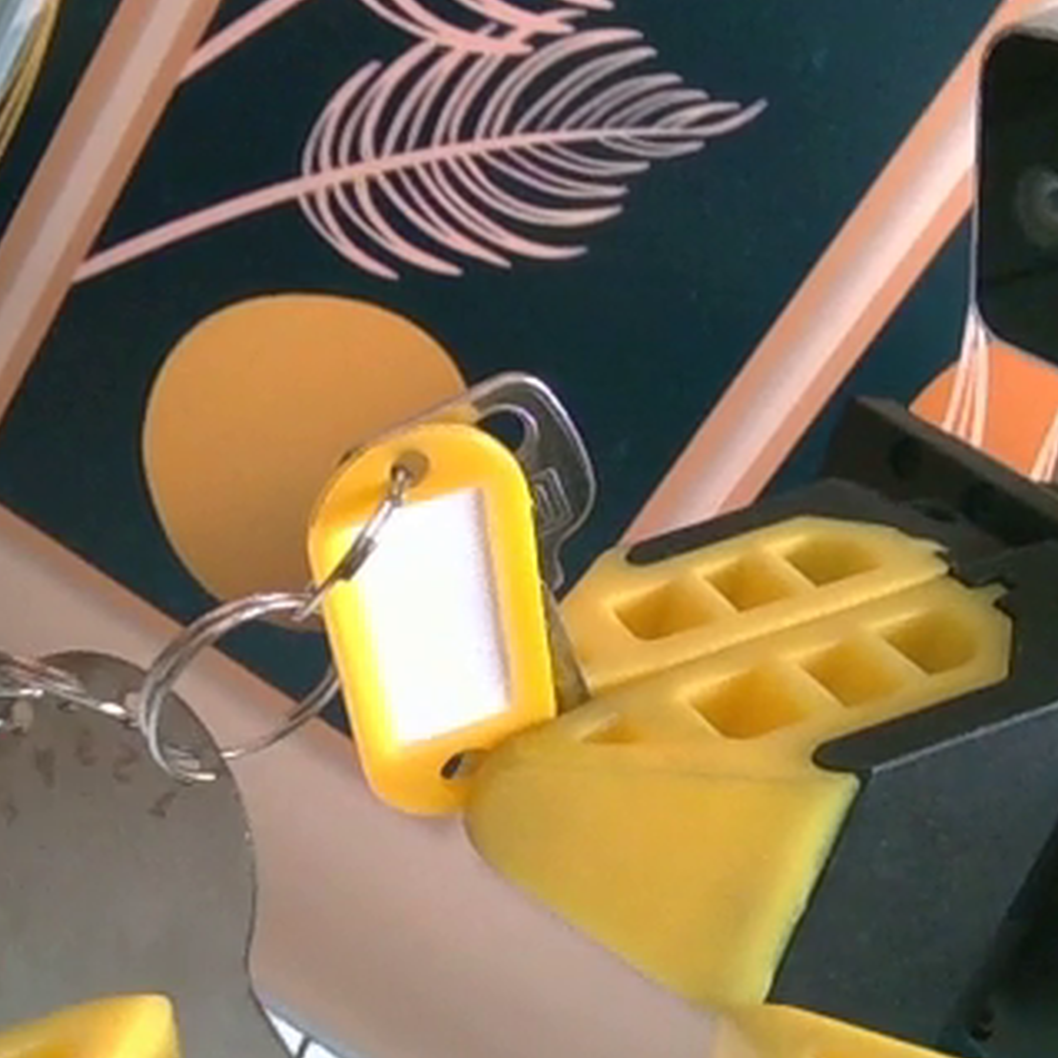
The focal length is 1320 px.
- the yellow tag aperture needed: 2.2 cm.
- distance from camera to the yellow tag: 13.0 cm.
